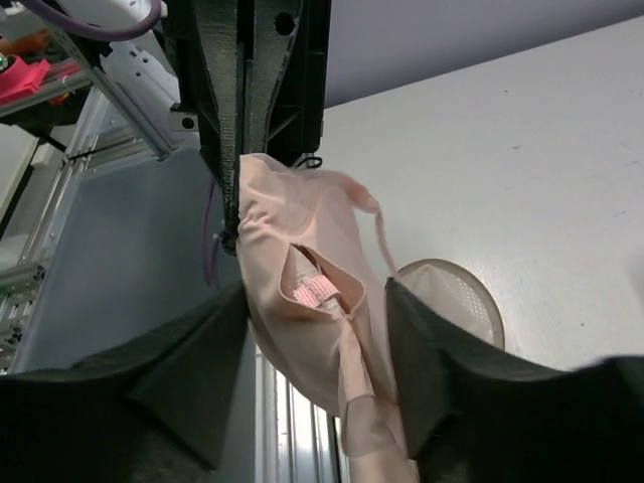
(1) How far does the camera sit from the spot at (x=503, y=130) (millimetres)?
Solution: 611 mm
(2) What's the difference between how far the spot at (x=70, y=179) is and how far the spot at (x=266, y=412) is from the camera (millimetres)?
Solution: 395 mm
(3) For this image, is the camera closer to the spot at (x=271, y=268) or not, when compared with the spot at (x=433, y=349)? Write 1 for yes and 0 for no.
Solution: 0
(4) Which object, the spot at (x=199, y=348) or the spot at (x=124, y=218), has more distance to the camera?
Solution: the spot at (x=124, y=218)
